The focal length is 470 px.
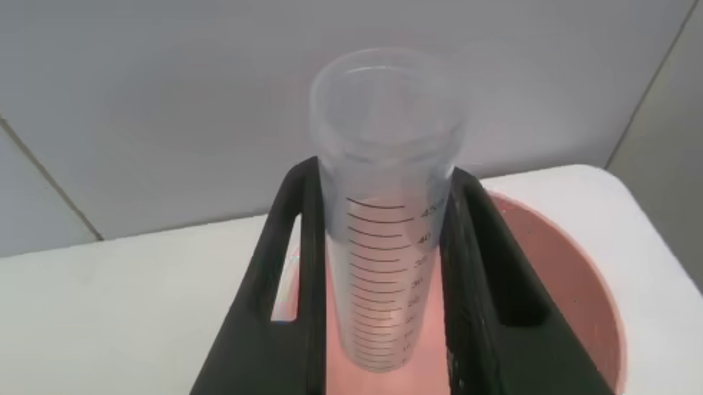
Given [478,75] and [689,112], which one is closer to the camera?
[478,75]

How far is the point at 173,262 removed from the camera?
0.316 metres

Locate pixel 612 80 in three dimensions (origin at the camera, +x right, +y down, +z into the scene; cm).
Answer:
(17.0, -7.6, 30.6)

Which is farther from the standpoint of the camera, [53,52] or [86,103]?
[86,103]

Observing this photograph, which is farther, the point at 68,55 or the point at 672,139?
the point at 672,139

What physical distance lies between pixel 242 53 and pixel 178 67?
34 mm

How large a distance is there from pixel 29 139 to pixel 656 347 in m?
0.376

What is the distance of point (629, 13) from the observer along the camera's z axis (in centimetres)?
26.7

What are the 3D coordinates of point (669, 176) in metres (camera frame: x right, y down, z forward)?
(0.274, -0.018, 0.403)

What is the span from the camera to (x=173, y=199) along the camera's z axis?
31.4 centimetres

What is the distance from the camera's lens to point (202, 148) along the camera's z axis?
284 millimetres

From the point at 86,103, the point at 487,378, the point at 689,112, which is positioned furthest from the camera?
the point at 689,112

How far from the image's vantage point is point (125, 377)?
10.59 inches

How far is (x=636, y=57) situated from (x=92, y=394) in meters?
0.388

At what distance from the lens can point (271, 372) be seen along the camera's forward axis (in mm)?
70

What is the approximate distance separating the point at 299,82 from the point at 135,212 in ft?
0.498

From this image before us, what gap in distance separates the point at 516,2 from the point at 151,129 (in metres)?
0.214

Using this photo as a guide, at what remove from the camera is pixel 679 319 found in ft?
0.910

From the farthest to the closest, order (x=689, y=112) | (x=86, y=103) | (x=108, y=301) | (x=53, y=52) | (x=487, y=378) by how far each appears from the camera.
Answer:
(x=689, y=112) → (x=108, y=301) → (x=86, y=103) → (x=53, y=52) → (x=487, y=378)

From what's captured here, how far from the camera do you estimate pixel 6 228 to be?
0.305m

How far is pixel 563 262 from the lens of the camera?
0.229 meters

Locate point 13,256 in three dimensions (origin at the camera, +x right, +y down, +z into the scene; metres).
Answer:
(-0.242, 0.043, 0.325)

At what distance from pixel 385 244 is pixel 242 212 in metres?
0.235
